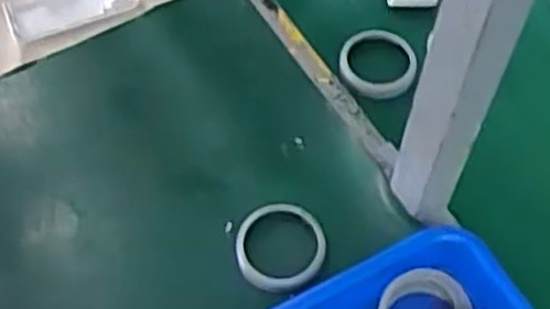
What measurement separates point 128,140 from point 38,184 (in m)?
0.075

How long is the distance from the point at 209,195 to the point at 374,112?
15.4 centimetres

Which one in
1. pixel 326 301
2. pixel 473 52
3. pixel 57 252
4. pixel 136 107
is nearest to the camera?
pixel 473 52

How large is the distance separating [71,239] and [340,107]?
22.1cm

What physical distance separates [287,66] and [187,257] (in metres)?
0.176

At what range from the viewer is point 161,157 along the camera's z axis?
599 millimetres

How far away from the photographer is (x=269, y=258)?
535 millimetres

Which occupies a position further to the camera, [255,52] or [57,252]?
[255,52]

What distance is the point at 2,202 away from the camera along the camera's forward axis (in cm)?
58.8

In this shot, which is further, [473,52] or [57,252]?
[57,252]

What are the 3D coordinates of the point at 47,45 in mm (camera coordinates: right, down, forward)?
(-185, -89, 645)

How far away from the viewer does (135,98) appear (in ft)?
2.054

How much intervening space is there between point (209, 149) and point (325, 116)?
0.090 meters

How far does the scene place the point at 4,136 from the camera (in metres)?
0.614

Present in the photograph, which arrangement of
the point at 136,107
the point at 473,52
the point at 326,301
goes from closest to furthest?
the point at 473,52 → the point at 326,301 → the point at 136,107

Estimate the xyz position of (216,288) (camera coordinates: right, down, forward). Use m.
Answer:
(-0.039, 0.089, 0.532)

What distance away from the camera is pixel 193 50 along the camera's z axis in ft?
2.119

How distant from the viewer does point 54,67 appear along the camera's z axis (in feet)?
2.100

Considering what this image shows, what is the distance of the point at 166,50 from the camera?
2.119 ft

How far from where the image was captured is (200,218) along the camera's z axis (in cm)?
56.6

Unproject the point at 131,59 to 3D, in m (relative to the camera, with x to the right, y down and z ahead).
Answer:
(-0.116, -0.076, 0.641)

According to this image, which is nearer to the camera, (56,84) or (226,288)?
(226,288)

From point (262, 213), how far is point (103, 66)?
19.2 cm
